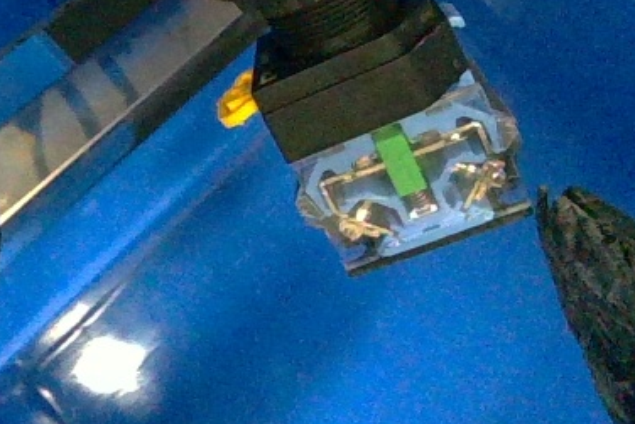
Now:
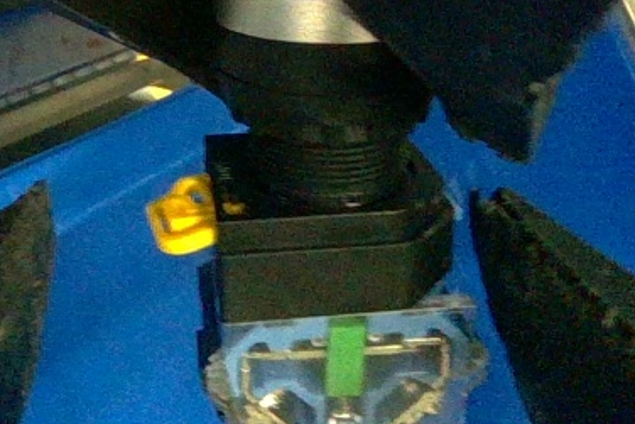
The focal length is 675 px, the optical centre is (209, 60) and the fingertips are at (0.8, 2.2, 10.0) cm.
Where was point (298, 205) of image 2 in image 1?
[310, 60]
